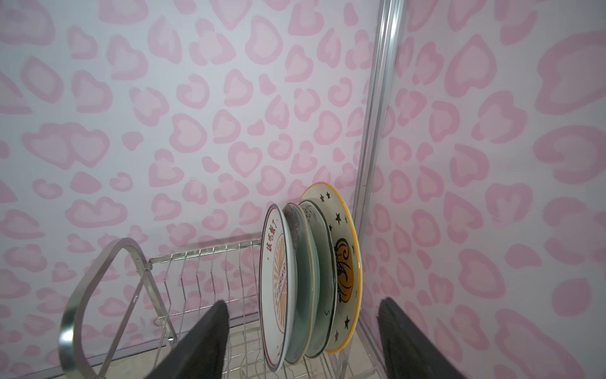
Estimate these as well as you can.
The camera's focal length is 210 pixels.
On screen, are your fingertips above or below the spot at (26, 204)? below
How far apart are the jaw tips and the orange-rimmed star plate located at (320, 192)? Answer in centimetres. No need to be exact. approximately 24cm
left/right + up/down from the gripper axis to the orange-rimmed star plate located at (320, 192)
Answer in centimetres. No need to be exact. 3cm right; 6cm down
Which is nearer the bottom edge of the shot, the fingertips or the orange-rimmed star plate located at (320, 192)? the fingertips
